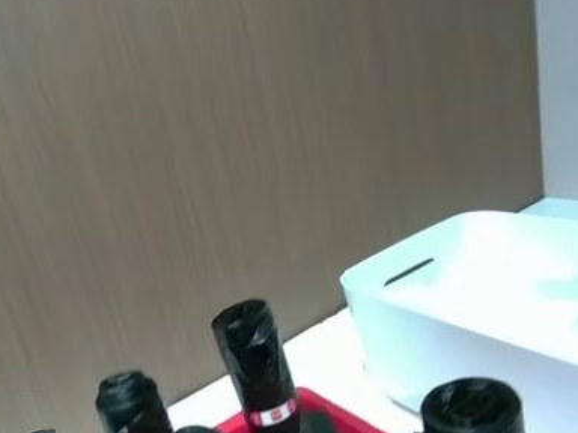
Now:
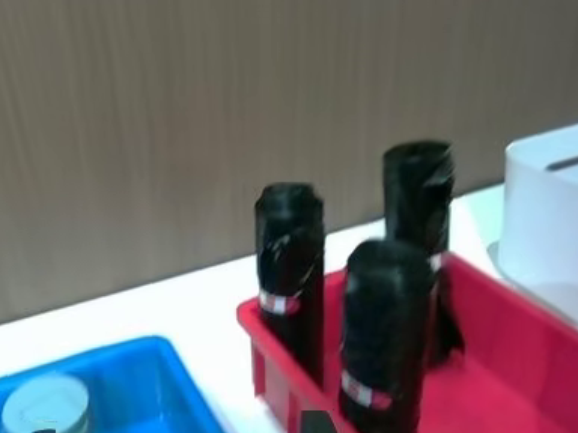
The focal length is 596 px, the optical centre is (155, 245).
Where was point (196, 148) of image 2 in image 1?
[67, 331]
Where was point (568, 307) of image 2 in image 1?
hidden
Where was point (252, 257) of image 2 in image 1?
hidden
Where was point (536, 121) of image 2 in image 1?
[383, 231]
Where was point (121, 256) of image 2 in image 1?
out of view
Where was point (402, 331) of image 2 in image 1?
out of view
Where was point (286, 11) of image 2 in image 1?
[122, 195]
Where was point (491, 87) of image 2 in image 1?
[332, 214]
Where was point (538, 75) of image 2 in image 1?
[370, 194]
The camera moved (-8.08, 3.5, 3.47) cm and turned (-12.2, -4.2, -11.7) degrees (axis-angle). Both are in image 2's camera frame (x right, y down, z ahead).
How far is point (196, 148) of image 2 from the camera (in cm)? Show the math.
Match in image 1: (67, 331)
Lens distortion: small
With the camera's turn undone = (67, 331) rotated by (12.2, 4.2, 11.7) degrees = (109, 189)
Shift in x = 109 - 196 = -87 px
Pixels from centre = 109 - 155 = -46 px
Depth = (focal length * move right - pixels from centre * move ahead) / shift = (596 * (-8.08) - (-46) * 3.47) / (-87) = (-4815.68 - (-159.62)) / (-87) = -4656.06 / (-87) = 53.5 cm
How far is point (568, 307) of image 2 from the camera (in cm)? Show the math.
Match in image 1: hidden, so can't triangulate
Estimated depth ~ 46.5 cm
